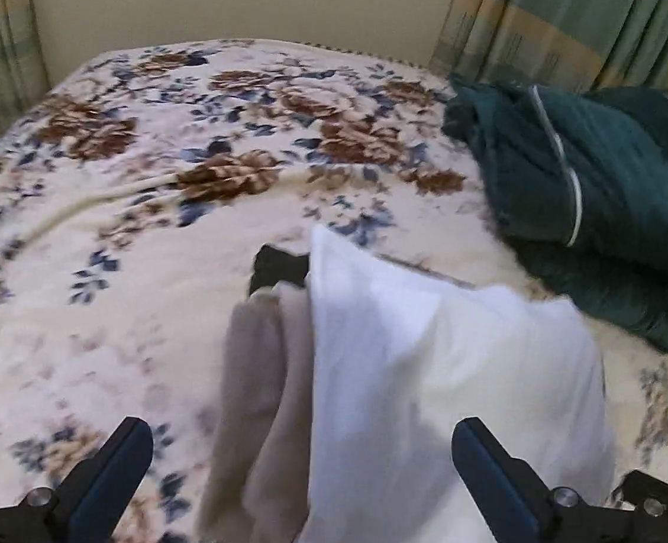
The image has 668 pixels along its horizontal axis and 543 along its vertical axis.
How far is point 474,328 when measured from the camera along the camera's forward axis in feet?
0.504

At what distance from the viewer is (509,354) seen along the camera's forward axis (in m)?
0.155

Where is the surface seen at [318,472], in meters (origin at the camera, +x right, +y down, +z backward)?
(-0.004, 0.063, -0.100)

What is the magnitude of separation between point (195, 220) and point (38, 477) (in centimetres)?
33.3

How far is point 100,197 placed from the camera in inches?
15.95

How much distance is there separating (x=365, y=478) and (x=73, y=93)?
2.939 feet

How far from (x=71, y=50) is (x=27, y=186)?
99.1cm

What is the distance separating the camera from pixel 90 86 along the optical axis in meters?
0.602

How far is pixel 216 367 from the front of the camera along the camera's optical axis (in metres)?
0.306

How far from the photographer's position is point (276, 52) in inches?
30.75

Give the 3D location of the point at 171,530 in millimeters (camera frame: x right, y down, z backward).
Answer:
(-130, 209, -215)

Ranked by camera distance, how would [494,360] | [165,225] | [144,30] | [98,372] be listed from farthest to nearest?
[144,30], [165,225], [98,372], [494,360]

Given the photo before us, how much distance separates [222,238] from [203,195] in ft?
0.265

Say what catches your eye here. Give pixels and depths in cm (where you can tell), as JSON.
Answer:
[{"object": "flowery bed cover", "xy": [61, 278], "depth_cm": 32.5}, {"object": "beige cloth", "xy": [262, 397]}]

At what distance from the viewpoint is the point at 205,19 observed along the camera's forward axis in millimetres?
881

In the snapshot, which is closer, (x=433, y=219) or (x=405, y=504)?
(x=405, y=504)

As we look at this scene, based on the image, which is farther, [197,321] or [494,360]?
[197,321]

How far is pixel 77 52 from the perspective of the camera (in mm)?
897
